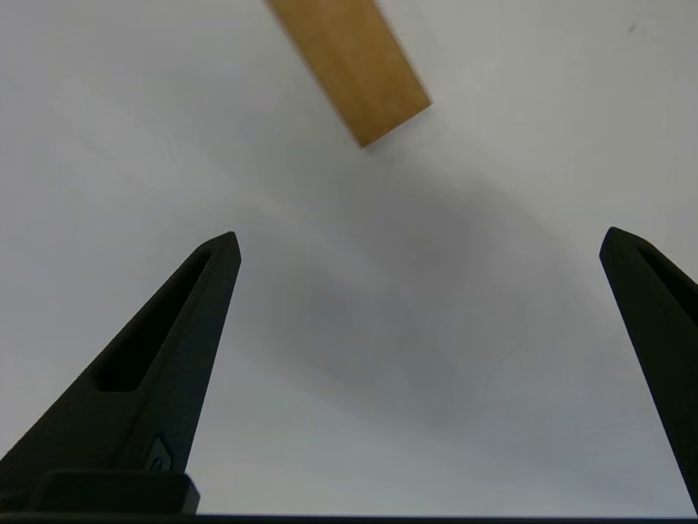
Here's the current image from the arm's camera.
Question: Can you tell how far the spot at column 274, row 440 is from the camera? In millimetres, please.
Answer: 279

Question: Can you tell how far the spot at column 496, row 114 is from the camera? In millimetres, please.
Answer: 221

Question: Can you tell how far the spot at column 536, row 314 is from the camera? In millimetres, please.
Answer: 257

